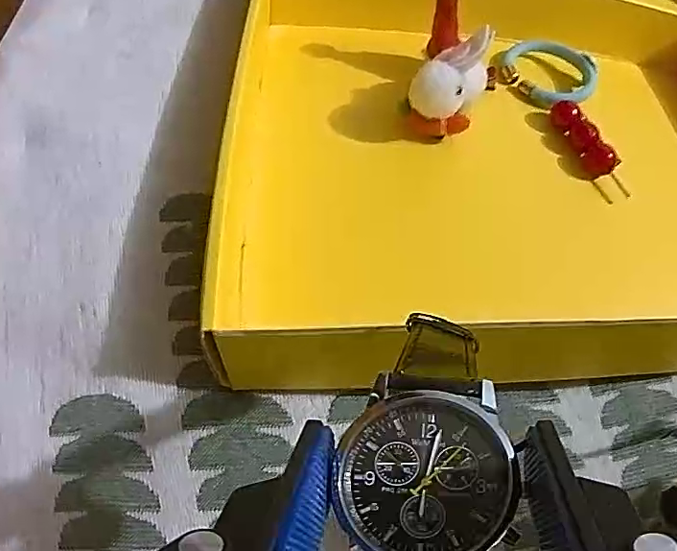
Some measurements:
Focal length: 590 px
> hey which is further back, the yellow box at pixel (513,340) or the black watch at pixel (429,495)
the yellow box
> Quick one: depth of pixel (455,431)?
Close to 0.113 metres.
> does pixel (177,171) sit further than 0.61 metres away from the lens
no
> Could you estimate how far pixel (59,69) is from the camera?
Around 0.336 metres.
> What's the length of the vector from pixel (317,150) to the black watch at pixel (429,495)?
My estimate is 0.235 metres.
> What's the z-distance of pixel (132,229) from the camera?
Estimated at 0.277 metres.
